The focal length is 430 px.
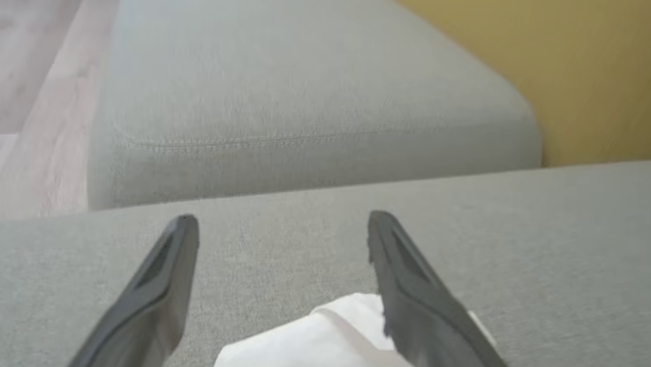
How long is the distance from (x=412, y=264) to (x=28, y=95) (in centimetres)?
134.6

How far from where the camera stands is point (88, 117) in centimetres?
106.4

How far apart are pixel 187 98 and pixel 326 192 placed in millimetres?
221

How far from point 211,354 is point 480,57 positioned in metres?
0.681

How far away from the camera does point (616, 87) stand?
54.6 centimetres

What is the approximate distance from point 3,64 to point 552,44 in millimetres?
1473

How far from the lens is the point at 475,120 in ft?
1.760

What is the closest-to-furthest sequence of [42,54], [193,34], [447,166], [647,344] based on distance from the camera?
[647,344]
[447,166]
[193,34]
[42,54]

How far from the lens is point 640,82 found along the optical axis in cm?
52.6

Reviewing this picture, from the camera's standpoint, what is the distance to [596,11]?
0.548 metres

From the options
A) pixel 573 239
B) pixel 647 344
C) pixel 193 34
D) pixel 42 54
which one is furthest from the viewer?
pixel 42 54

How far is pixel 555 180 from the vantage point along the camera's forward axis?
0.383 m

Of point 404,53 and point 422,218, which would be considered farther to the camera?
point 404,53

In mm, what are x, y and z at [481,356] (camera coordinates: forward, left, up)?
(68, -24, -27)

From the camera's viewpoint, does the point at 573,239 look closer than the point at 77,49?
Yes

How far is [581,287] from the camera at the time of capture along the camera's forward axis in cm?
26.6

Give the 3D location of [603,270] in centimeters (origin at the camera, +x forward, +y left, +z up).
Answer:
(28.2, -17.2, -5.4)

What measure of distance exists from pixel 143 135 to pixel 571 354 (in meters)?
0.396

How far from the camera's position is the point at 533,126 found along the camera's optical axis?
1.933 feet

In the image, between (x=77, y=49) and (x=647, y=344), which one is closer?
(x=647, y=344)

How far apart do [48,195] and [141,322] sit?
911 millimetres

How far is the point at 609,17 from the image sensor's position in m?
0.535

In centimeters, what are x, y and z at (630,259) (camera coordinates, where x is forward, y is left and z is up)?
(29.4, -19.6, -4.9)
